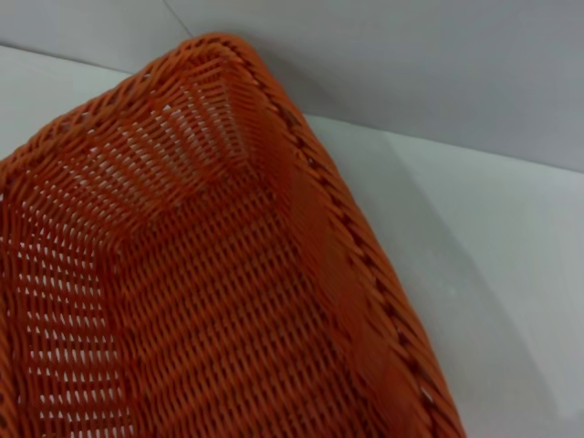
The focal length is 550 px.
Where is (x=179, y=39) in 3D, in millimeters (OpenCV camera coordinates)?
(-81, -124, 381)

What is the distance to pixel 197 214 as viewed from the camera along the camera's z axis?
40.0 cm

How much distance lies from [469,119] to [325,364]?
0.161 m

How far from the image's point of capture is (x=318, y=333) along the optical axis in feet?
1.067

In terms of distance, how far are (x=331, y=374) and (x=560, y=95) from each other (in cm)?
18.6

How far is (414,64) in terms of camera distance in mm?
283

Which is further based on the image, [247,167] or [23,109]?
[23,109]

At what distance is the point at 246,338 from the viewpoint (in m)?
0.342

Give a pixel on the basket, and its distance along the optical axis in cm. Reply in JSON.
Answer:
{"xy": [183, 275], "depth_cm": 38.1}

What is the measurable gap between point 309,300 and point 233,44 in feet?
0.516

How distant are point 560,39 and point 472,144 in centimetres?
11.4

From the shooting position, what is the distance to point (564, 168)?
0.312 metres

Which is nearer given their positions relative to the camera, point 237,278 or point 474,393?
point 474,393

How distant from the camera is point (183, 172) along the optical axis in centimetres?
39.4

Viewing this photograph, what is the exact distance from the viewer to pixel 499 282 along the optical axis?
0.992 feet

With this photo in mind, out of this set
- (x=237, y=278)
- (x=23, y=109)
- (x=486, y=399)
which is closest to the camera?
(x=486, y=399)

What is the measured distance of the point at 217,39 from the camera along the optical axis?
1.052 ft

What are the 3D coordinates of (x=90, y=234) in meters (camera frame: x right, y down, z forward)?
(-0.148, 0.010, 0.398)
